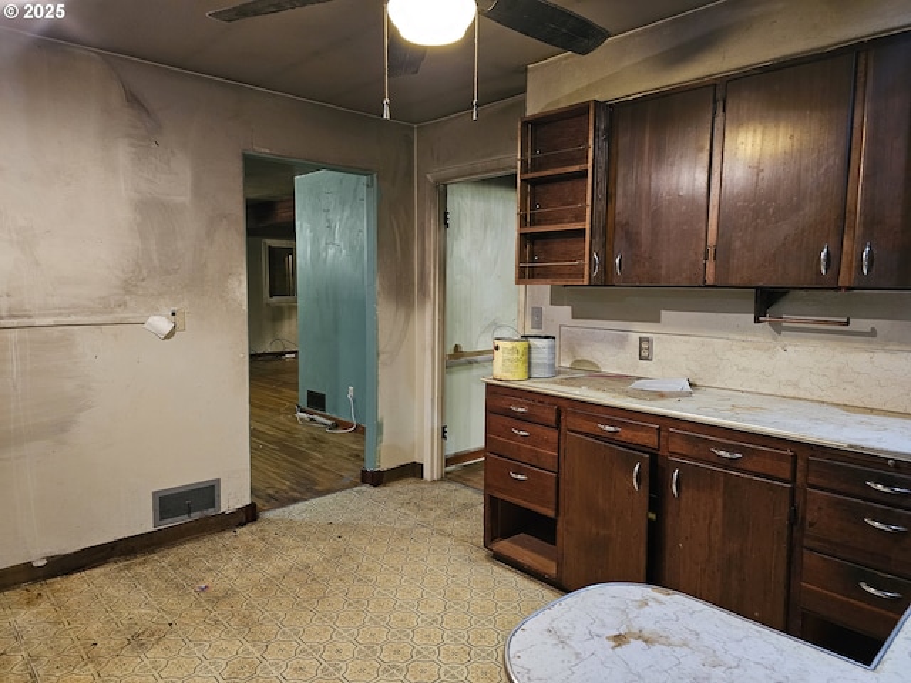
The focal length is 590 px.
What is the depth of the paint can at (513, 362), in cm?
272.1
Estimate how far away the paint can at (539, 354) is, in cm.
279.5
